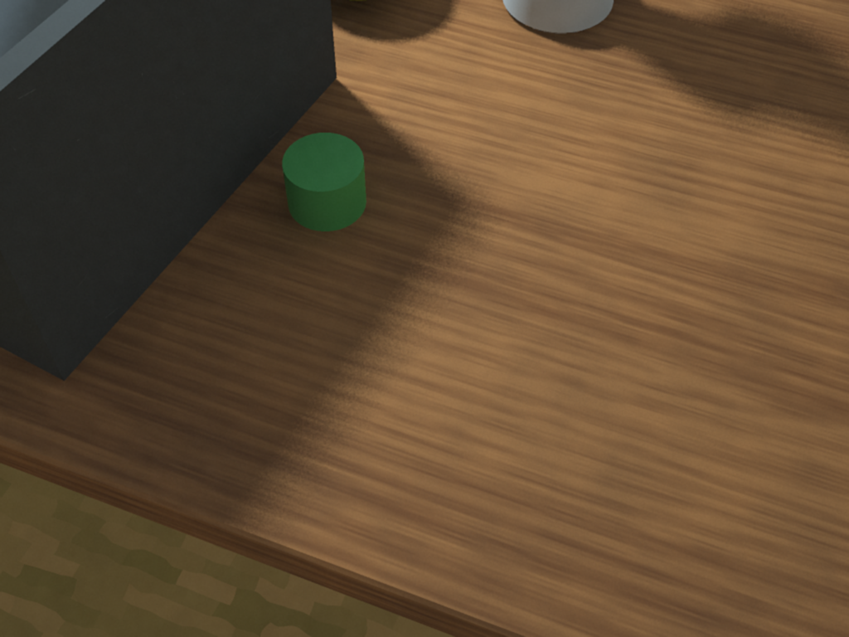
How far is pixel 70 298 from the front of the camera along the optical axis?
52.6 centimetres

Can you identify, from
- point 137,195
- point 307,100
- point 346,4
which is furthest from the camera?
point 346,4

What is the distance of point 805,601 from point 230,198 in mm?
370

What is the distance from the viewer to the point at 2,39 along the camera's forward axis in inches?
24.93

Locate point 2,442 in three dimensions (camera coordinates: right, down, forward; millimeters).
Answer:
(-207, 61, 532)

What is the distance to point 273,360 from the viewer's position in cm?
55.9

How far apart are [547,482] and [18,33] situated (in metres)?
0.400

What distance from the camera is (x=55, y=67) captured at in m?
0.451

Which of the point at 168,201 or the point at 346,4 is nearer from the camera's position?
the point at 168,201

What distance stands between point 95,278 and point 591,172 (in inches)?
11.30

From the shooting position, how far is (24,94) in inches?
17.36

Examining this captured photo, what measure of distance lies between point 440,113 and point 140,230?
207 mm

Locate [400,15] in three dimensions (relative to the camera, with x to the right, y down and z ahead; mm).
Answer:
(-16, -201, 722)

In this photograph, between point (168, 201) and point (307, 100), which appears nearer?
point (168, 201)

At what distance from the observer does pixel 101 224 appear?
52.4 cm

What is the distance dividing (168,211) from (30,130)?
0.126 metres

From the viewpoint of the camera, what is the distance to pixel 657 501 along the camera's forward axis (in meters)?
0.513

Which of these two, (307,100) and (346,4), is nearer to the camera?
(307,100)

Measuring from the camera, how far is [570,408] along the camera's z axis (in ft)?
1.781

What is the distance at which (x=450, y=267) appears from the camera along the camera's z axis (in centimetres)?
59.6

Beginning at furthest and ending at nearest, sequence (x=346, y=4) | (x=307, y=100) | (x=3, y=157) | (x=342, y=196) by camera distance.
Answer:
(x=346, y=4)
(x=307, y=100)
(x=342, y=196)
(x=3, y=157)

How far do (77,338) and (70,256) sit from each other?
0.052 m

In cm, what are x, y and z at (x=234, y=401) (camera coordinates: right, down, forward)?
(-9.5, 4.2, 54.4)
